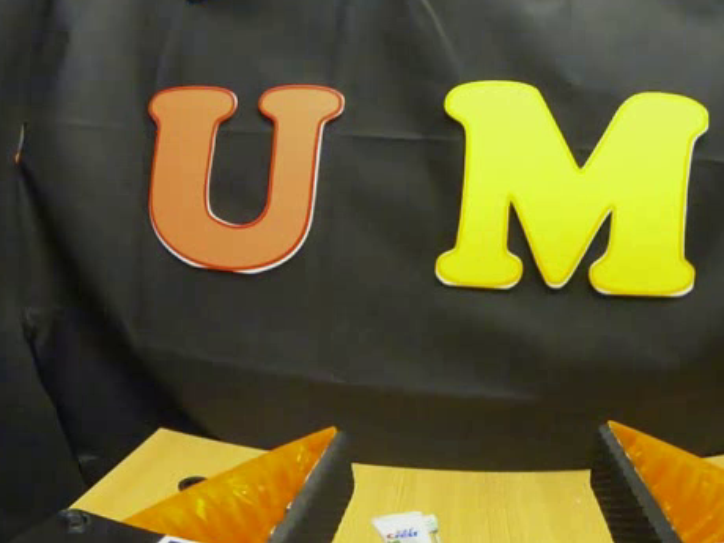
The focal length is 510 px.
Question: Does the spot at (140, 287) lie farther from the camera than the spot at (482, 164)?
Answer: yep

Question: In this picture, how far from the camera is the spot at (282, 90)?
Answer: 65.2 cm

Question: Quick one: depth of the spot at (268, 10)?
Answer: 64.2 cm

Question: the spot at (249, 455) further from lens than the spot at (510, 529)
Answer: yep

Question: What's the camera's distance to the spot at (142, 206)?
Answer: 72.0 cm

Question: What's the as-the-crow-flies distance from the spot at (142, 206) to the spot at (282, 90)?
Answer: 29.1 cm

